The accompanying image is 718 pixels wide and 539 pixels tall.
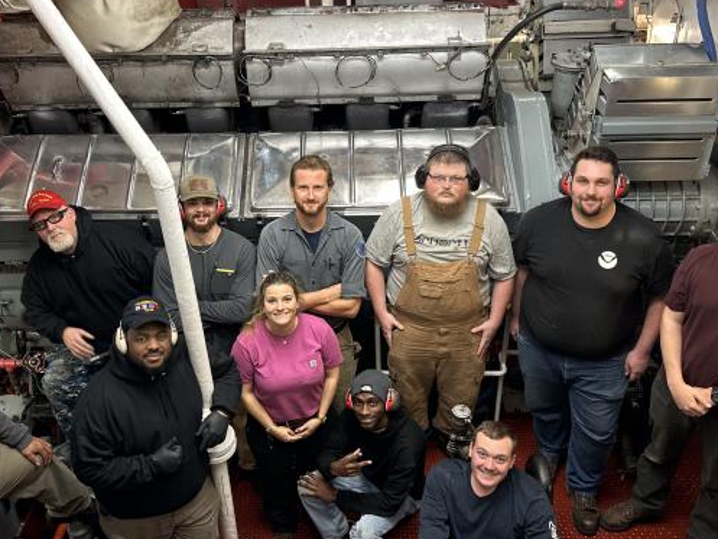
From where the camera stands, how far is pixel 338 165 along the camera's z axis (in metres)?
4.55

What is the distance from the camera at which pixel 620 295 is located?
3521mm

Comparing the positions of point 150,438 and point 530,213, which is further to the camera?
point 530,213

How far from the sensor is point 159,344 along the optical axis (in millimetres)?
2875

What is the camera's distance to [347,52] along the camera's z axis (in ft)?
15.2

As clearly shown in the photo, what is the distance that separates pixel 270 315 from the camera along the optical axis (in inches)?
132

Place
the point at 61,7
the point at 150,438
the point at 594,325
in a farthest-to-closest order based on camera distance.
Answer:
the point at 61,7, the point at 594,325, the point at 150,438

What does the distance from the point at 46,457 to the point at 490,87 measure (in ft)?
10.7

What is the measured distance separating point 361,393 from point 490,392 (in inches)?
61.0

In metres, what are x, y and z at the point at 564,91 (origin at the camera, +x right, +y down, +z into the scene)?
(1.22, -1.06, 4.80)

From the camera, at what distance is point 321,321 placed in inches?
142

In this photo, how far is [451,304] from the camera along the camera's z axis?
3.82 metres

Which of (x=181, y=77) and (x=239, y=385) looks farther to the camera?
(x=181, y=77)

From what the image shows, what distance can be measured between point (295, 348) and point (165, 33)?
7.66 feet

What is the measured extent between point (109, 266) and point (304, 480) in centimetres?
136

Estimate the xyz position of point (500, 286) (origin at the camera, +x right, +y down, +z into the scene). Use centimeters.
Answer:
(68, 8, 388)

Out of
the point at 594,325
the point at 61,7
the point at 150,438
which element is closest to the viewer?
the point at 150,438

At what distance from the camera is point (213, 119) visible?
192 inches

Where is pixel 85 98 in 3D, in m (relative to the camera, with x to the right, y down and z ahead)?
(-1.66, -1.04, 4.76)

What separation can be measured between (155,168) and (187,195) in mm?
1309

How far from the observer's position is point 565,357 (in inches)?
149

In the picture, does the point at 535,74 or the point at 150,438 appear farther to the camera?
the point at 535,74

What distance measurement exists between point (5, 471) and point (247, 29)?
2823mm
